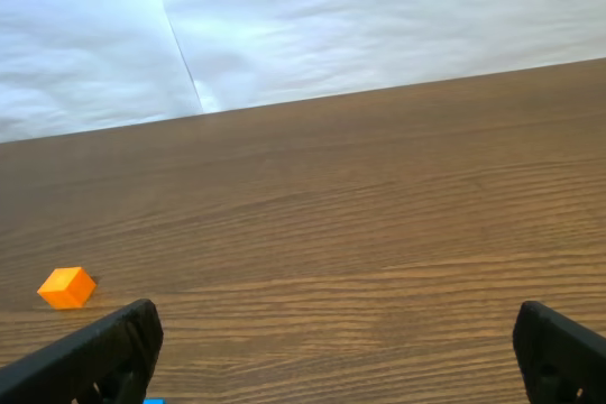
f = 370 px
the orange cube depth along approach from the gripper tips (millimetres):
169
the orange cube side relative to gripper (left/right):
left
